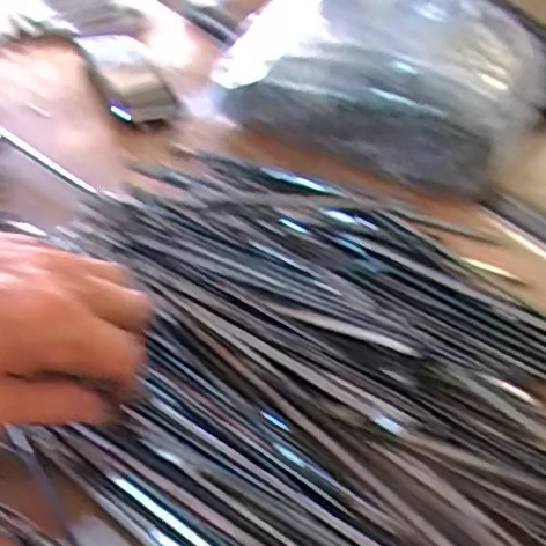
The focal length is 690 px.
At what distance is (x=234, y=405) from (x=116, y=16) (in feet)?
1.552

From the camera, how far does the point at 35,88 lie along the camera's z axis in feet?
1.732

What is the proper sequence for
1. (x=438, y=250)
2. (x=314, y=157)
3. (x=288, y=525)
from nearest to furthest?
(x=288, y=525), (x=438, y=250), (x=314, y=157)

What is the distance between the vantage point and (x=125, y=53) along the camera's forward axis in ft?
1.911

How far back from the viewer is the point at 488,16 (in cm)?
57.8

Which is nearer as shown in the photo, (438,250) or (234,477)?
(234,477)

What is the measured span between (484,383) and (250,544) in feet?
0.462

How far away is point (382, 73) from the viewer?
483mm

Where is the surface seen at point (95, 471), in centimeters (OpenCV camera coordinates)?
(-7.7, 8.6, 29.2)

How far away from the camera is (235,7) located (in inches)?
26.42

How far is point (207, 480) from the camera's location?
11.70 inches

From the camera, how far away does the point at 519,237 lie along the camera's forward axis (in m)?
0.494

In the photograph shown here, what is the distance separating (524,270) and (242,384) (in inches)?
9.79

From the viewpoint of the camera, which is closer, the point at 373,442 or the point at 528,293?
the point at 373,442

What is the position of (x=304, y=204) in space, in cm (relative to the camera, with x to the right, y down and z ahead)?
(1.9, -4.3, 43.4)

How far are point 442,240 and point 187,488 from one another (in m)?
0.258

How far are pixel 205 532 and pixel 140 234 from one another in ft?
0.501

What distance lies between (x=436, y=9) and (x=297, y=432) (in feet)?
1.371

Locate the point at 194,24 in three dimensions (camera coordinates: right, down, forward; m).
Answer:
(-0.074, -0.235, 0.654)

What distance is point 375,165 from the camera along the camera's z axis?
508mm

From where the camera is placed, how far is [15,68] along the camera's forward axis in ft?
1.713

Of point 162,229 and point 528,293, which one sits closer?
point 162,229

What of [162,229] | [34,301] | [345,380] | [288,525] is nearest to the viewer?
[34,301]
